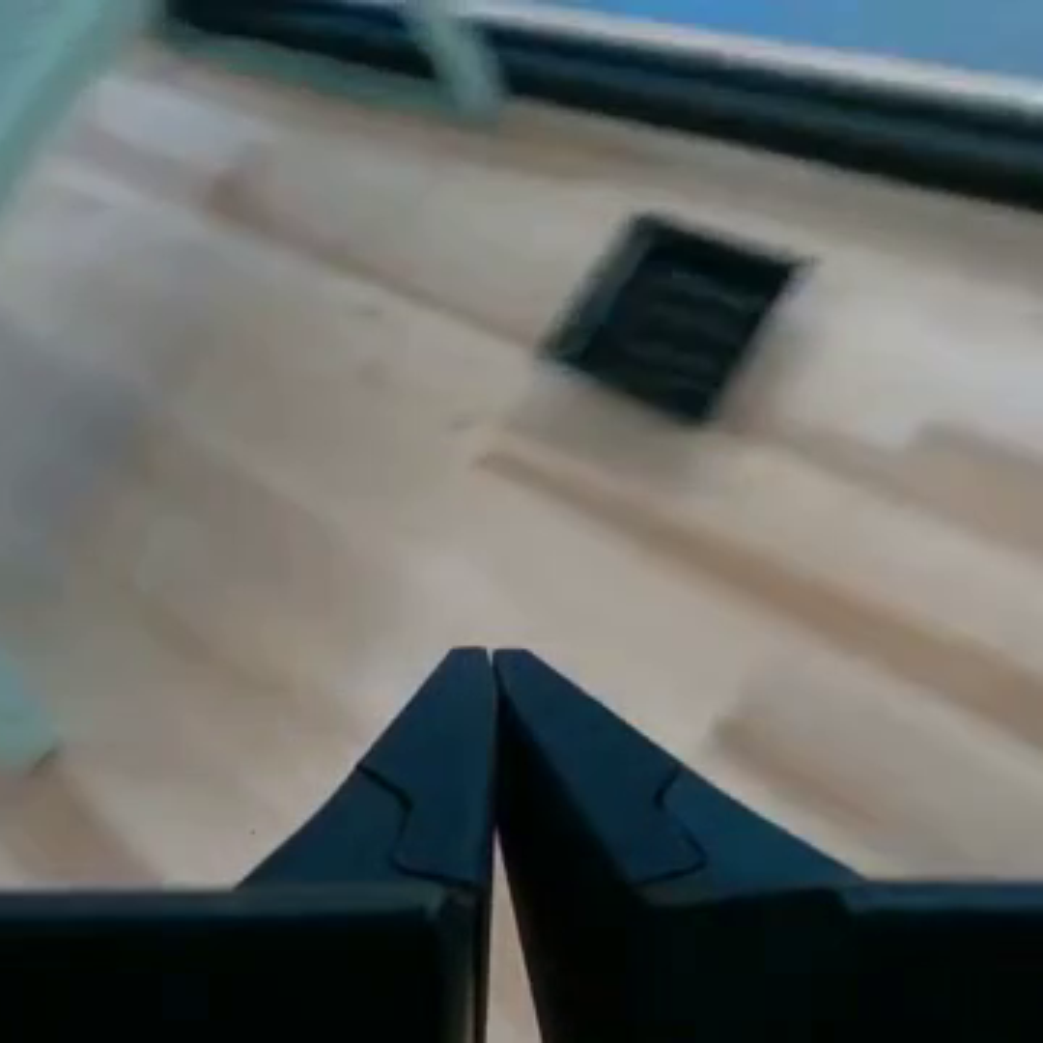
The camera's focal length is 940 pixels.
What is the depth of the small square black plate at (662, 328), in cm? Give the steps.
Real size ≈ 5.7 cm
Edge pixels: (621, 393), (712, 239)
Size in the image = sqrt((712 - 621)^2 + (393 - 239)^2) = 179 px
Distance from the camera = focal length * real size / size in the image = 940 * 5.7 / 179 = 29.9 cm
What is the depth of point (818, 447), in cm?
27.3
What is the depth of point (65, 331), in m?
0.456
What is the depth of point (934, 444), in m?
0.259
